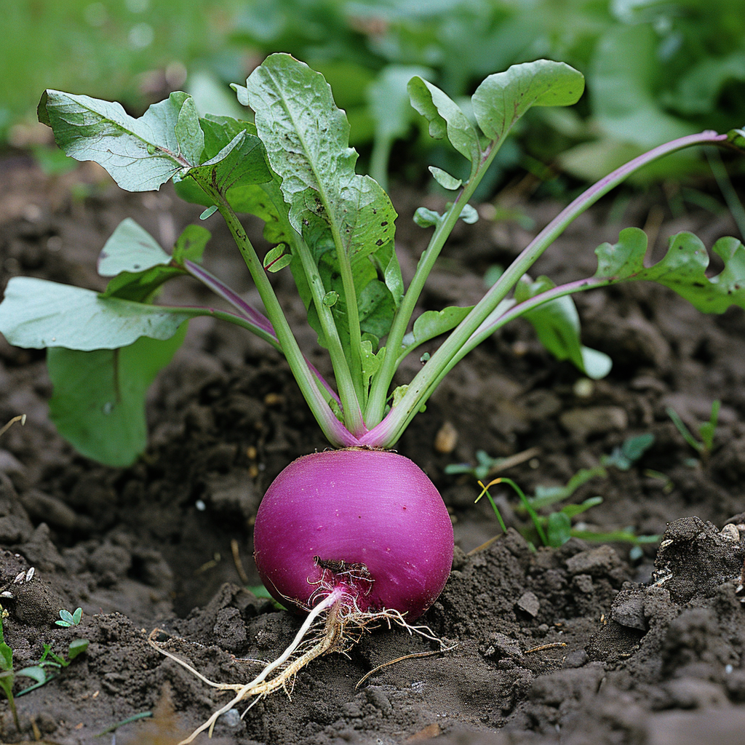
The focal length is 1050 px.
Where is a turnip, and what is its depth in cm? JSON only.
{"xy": [354, 533], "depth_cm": 38.2}
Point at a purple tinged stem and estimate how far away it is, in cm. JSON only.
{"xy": [249, 314], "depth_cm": 45.8}
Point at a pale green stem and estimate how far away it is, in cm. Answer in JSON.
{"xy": [505, 286], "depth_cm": 43.4}
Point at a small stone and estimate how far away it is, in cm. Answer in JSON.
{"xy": [594, 420], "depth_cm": 54.2}
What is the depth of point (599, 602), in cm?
41.5
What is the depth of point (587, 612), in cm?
41.3
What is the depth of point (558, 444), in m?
0.539
